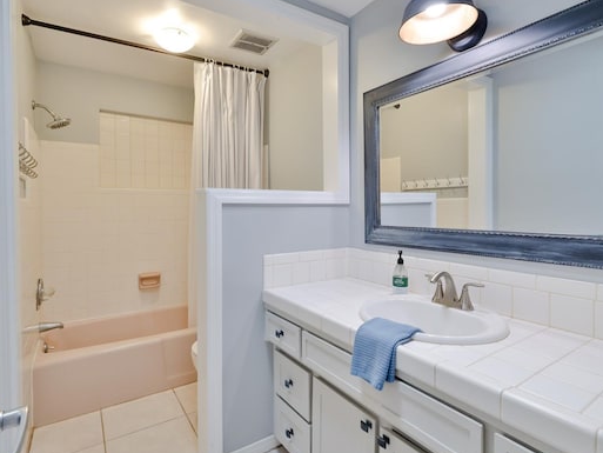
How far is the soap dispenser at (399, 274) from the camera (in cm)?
162.3
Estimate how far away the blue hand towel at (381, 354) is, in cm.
109.1
